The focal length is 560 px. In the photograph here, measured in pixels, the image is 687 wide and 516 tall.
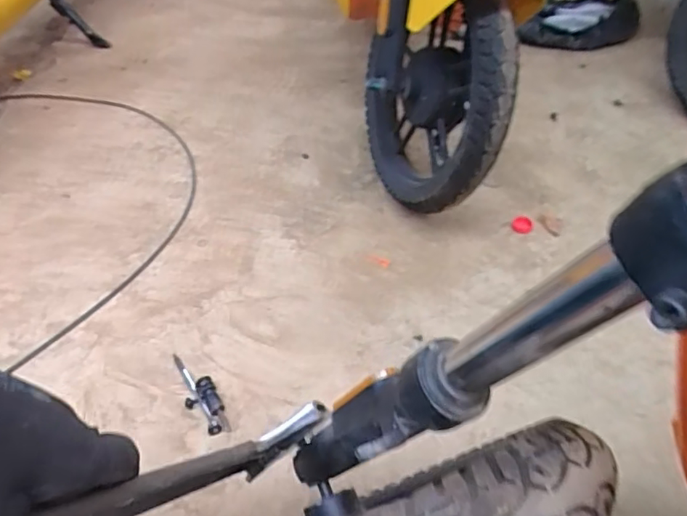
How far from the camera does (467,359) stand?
26.6 centimetres

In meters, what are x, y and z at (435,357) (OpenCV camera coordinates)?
(0.047, 0.051, 0.286)

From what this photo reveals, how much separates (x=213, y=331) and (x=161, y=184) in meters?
0.389

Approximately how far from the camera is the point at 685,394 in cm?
35.5

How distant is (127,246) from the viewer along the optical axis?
941 millimetres

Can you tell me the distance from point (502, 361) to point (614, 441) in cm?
50.3

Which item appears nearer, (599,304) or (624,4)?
(599,304)

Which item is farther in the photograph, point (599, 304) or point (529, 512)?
point (529, 512)

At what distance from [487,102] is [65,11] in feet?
4.202

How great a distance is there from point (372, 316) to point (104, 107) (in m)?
0.869

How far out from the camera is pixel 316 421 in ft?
1.394

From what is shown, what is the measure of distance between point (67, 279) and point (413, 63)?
0.647m

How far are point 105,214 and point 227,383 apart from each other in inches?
17.99

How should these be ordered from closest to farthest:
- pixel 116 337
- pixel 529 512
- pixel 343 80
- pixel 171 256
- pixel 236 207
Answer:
1. pixel 529 512
2. pixel 116 337
3. pixel 171 256
4. pixel 236 207
5. pixel 343 80

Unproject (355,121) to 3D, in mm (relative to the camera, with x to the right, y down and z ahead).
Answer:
(25, -286, 1162)

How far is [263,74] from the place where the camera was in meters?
1.415

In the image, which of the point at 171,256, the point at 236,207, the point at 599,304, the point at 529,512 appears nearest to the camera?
the point at 599,304

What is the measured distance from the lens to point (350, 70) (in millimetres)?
1356

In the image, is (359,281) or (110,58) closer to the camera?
(359,281)

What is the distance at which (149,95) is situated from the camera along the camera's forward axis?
1269 mm

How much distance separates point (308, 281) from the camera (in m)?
0.853

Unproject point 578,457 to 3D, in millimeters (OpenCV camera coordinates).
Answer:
(129, 109, 305)

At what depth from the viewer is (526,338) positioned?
0.240 metres
